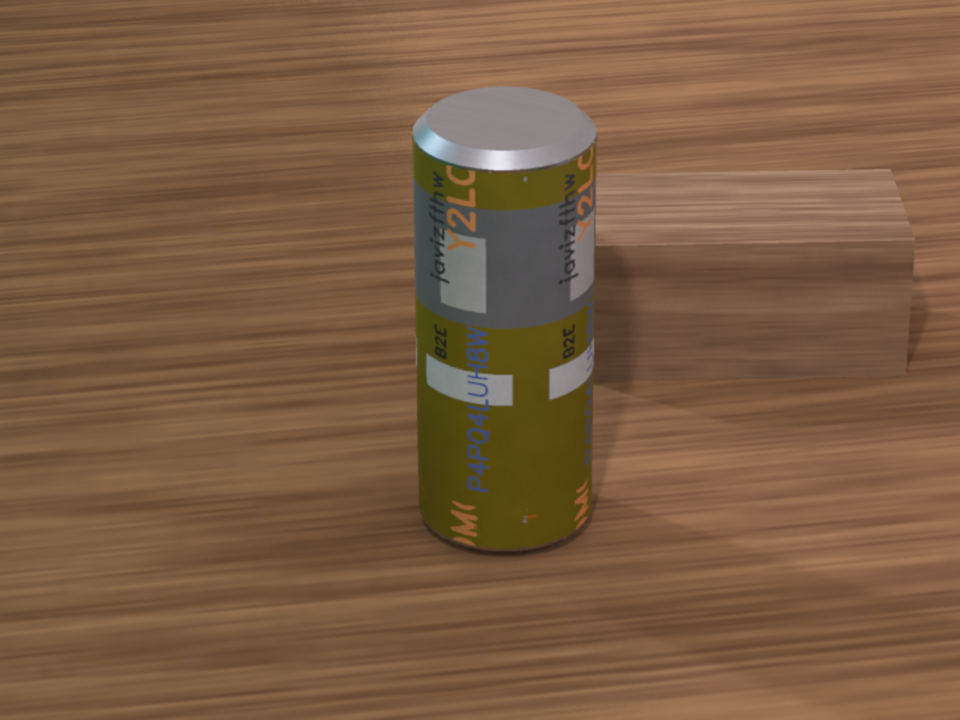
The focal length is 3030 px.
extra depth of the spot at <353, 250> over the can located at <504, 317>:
22.4 centimetres
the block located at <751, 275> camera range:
98.9 centimetres
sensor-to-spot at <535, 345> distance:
87.5 centimetres
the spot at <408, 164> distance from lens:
115.7 centimetres
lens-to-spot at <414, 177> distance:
87.1 centimetres
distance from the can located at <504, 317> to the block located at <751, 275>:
14.6 centimetres
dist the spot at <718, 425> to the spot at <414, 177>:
16.3 centimetres
